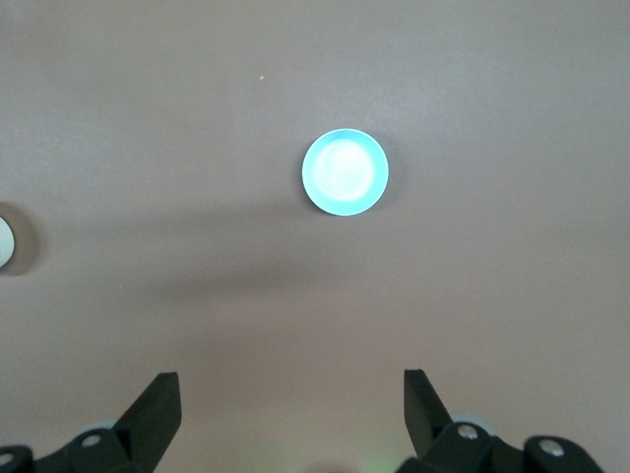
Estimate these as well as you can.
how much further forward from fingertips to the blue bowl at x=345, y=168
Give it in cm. around 42.4 cm
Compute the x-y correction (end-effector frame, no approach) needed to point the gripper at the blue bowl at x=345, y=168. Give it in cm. 5.6 cm to the right, 11.6 cm up
